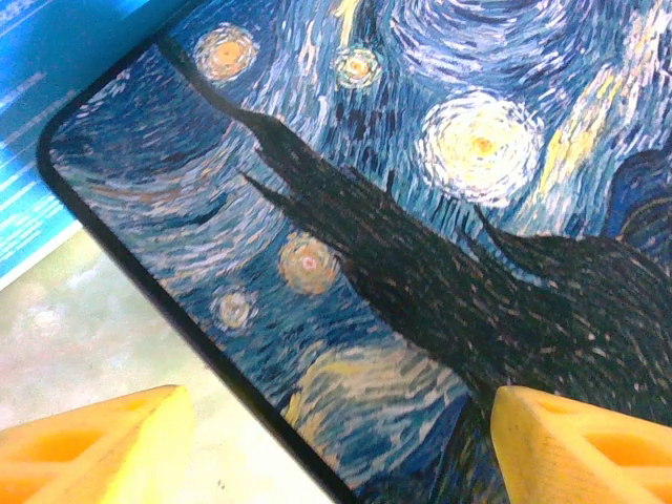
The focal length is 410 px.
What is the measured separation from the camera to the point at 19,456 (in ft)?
0.209

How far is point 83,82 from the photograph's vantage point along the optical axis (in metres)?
0.130

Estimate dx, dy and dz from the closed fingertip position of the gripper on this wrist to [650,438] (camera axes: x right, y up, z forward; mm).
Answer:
(51, -1, -28)

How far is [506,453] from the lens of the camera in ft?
0.285

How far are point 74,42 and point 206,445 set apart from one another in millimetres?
157

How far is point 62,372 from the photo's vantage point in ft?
0.604

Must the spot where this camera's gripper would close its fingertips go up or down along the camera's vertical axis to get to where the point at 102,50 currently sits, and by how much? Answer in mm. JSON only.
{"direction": "up", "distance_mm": 92}

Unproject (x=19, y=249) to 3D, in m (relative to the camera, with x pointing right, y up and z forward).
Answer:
(-0.129, 0.001, 0.167)

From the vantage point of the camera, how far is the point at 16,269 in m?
0.178

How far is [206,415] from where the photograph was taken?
0.179 m

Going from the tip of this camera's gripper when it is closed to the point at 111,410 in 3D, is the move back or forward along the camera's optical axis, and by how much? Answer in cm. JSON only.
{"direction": "back", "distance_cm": 1.8}

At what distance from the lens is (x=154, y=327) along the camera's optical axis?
18.7cm

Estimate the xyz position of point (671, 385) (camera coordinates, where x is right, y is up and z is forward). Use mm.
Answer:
(84, -34, 103)

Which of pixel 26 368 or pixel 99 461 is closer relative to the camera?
pixel 99 461

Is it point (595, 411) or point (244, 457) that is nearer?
point (595, 411)

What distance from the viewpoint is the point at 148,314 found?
0.188m

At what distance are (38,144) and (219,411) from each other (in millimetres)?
123

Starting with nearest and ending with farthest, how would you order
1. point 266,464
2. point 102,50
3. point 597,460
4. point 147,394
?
1. point 597,460
2. point 147,394
3. point 102,50
4. point 266,464

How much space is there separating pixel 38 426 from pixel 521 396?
0.292 ft

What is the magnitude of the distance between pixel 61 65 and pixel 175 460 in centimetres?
11.4

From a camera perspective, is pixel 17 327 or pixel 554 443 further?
pixel 17 327

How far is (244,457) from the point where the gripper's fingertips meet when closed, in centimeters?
10.8

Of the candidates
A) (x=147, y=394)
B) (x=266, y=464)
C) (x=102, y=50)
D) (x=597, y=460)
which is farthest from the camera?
(x=266, y=464)

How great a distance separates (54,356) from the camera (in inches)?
7.30

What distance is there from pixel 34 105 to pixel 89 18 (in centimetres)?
3.1

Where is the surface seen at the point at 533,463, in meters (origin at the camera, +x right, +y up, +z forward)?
(0.037, -0.039, 0.075)

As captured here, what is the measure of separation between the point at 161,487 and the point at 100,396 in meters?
0.125
